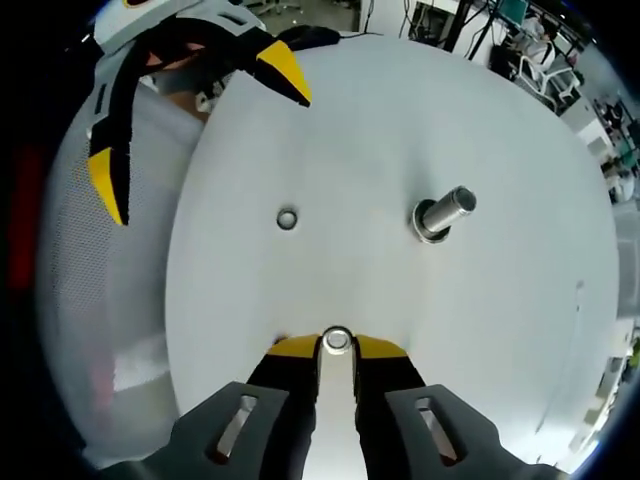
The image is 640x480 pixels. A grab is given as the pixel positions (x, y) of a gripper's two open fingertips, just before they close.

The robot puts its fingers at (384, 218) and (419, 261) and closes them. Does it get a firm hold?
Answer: No

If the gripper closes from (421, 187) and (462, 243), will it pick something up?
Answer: Yes

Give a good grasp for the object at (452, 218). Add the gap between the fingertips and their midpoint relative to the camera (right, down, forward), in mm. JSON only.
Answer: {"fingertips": [[426, 192], [456, 239]], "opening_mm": 41, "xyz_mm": [83, -20, 136]}

